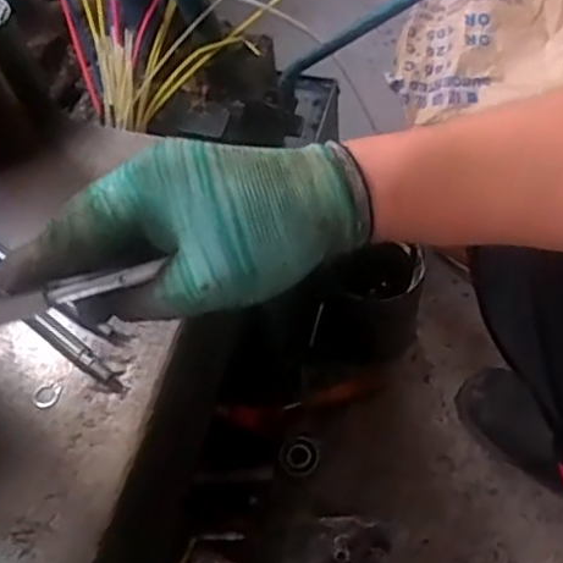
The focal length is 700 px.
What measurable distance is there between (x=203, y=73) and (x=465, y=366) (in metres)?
0.490

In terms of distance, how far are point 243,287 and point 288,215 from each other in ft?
0.127

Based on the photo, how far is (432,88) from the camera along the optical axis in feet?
2.853

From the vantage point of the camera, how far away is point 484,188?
0.353 metres

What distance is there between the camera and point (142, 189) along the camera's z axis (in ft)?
1.034

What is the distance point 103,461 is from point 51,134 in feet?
0.832

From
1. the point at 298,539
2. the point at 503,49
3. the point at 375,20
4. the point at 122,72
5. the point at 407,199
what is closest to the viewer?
the point at 407,199

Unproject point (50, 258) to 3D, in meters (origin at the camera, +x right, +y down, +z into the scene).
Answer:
(-0.099, -0.011, 0.327)

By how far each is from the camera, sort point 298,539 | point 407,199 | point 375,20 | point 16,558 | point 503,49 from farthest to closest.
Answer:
point 503,49, point 298,539, point 375,20, point 16,558, point 407,199

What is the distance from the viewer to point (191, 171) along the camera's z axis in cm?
31.9

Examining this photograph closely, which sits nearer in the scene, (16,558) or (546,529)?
(16,558)

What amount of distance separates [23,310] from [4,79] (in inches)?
9.86

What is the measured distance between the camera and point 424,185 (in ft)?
1.121

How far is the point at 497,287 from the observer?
0.535 meters

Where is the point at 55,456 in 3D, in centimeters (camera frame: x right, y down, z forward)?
(-12.3, 9.7, 41.8)

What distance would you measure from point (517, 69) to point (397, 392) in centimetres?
43.8

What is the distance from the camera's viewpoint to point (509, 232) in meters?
0.374

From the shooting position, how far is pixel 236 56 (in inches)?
27.47

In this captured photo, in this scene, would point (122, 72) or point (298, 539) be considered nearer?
point (122, 72)

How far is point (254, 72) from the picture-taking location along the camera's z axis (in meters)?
0.712

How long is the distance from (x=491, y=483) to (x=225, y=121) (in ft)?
1.690

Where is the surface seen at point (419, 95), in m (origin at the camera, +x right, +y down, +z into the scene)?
(0.178, -0.238, 0.876)
